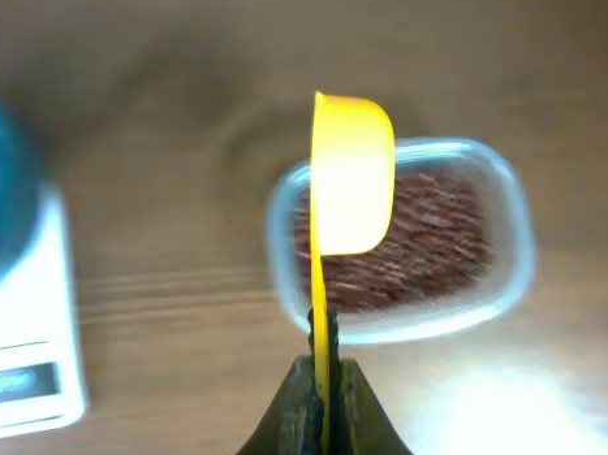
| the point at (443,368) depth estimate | 32 centimetres |
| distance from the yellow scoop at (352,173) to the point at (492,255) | 19 centimetres |
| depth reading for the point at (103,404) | 32 centimetres |
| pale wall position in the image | Pale wall not found |
